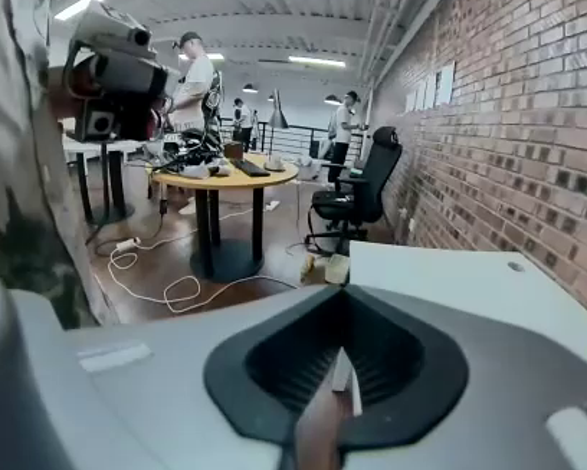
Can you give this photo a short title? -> Busy workshop beside a brick wall
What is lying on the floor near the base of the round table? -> A white cable is lying in loops on the floor near the round table's base.
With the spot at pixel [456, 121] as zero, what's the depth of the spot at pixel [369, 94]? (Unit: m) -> Something like 2.80 metres.
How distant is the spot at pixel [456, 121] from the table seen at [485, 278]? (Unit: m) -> Roughly 0.99 metres in a straight line.
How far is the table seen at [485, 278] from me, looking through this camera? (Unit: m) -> The depth is 0.42 metres.
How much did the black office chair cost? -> Can't tell from the photo.
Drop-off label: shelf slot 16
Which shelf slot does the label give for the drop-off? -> Slot 16
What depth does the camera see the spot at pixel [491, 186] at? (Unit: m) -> Close to 0.64 metres.
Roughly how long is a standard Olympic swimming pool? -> An Olympic swimming pool is 50 metres long.
